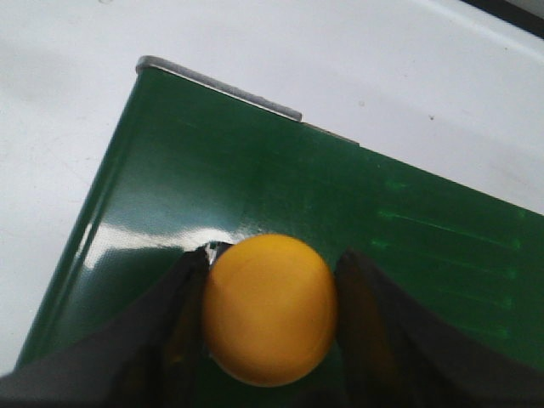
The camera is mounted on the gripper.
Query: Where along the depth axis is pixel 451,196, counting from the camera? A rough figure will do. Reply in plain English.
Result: Close to 22 cm.
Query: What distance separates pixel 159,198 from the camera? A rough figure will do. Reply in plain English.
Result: Roughly 18 cm.
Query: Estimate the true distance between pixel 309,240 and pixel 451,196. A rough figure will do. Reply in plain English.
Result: I'd say 8 cm.
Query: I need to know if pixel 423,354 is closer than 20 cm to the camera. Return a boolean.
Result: True
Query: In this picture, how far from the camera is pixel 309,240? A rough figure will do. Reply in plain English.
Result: 19 cm, roughly.
